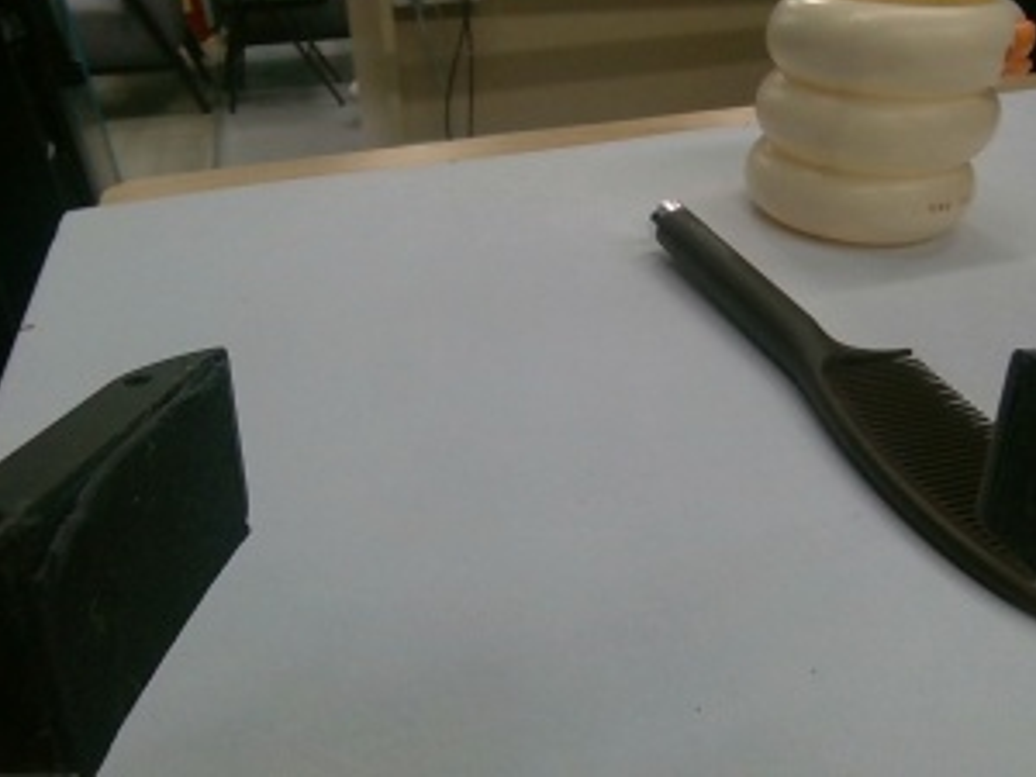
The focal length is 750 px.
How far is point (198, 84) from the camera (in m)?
3.138
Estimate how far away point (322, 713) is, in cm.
15.4
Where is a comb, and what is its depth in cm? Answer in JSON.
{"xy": [909, 433], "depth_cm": 21.6}
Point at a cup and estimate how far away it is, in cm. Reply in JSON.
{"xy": [896, 50], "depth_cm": 28.7}
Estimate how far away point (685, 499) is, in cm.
20.7
